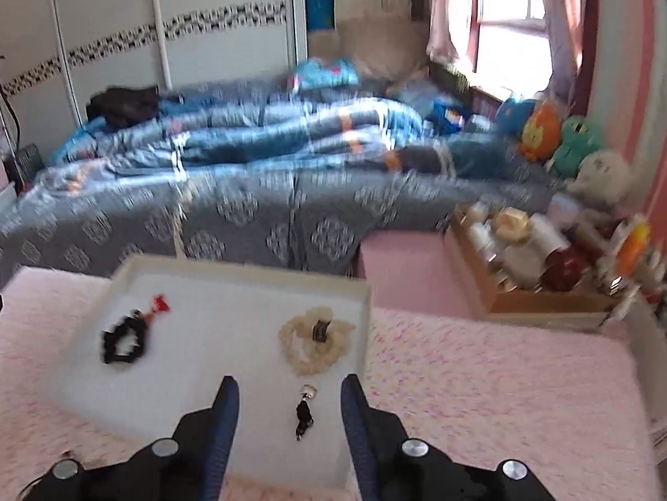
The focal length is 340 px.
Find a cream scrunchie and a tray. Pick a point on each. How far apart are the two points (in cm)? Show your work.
Cream scrunchie: pixel (315, 346), depth: about 34.7 cm
Tray: pixel (250, 355), depth: about 35.9 cm
Difference across the image: about 6.9 cm
Depth difference = 35.9 - 34.7 = 1.2 cm
Distance = sqrt(difference across the image^2 + depth difference^2) = sqrt(6.9^2 + 1.2^2) = 7.0 cm
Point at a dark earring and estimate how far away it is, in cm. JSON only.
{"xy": [305, 413], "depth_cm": 30.1}
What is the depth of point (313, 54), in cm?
196.3
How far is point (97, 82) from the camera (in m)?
2.09
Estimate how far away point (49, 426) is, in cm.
29.3
